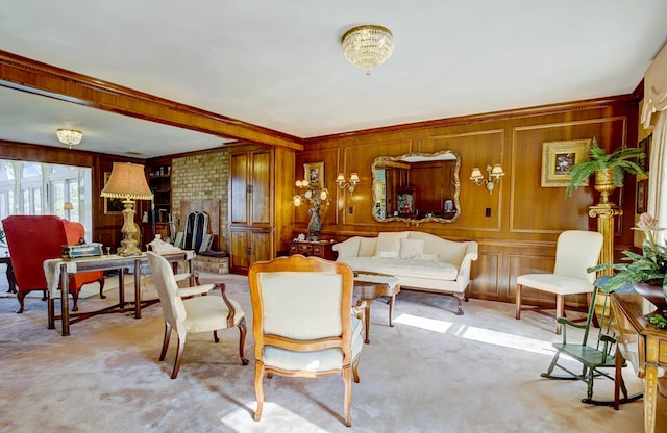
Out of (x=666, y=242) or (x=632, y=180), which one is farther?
(x=632, y=180)

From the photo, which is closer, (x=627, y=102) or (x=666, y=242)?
(x=666, y=242)

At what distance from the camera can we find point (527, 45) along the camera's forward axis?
2.77m

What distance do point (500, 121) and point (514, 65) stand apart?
176cm

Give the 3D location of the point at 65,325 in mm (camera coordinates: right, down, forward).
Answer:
(-2697, 1094, 3451)

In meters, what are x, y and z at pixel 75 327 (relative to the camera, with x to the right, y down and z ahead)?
(-2.77, 1.19, 3.69)

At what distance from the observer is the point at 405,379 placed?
2.59 m

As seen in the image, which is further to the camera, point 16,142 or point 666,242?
point 16,142

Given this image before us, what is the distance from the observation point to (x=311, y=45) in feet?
9.15

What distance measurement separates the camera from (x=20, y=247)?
4.00 meters

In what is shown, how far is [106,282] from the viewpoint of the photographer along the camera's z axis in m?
6.08

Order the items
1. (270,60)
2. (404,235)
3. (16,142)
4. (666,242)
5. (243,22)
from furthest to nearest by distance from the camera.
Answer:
(16,142) > (404,235) > (270,60) > (243,22) > (666,242)

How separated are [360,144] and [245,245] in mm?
3003

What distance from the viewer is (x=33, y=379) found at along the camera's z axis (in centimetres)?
257

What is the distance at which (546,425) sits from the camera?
80.1 inches

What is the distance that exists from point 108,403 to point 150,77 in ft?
9.58

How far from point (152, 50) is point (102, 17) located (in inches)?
20.3

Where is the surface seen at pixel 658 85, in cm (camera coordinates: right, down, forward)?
(262, -105, 277)

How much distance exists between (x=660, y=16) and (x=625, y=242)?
2.71 meters

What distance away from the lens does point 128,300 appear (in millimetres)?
4801

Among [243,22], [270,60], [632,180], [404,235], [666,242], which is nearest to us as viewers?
[666,242]

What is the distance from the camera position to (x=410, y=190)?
5559 mm

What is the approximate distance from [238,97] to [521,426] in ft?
13.4
